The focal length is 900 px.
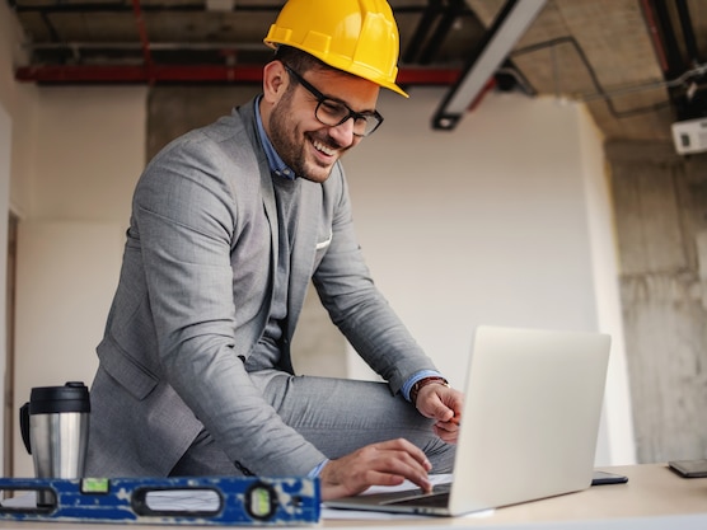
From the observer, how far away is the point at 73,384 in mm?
1318

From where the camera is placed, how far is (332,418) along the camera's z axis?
66.0 inches

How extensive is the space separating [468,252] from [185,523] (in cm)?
500

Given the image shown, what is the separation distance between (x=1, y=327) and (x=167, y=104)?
2.69 m

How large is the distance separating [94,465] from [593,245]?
4806 mm

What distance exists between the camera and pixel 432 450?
171 centimetres

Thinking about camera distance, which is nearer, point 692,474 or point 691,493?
point 691,493

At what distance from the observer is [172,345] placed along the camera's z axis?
135 centimetres

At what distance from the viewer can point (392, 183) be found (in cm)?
589

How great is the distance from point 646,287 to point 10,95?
426 centimetres

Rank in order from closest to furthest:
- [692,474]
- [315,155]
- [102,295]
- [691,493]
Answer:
[691,493] < [692,474] < [315,155] < [102,295]

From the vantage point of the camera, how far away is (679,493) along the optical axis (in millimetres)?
1123

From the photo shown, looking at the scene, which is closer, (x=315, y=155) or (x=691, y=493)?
(x=691, y=493)

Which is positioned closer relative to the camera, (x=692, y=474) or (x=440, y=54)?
(x=692, y=474)

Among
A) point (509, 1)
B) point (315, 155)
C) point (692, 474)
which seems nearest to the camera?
point (692, 474)

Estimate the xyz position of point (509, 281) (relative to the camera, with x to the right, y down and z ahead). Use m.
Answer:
(1.01, 0.11, 5.82)

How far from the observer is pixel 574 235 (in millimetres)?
5873

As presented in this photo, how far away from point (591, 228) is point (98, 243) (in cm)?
315

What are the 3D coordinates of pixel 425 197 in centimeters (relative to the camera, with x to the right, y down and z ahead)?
(47, -44, 589)

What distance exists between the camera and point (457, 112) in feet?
18.7

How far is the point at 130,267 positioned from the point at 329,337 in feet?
13.4

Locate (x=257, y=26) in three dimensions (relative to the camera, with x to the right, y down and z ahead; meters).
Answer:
(-0.61, -1.51, 5.70)

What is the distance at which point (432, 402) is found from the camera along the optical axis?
63.6 inches
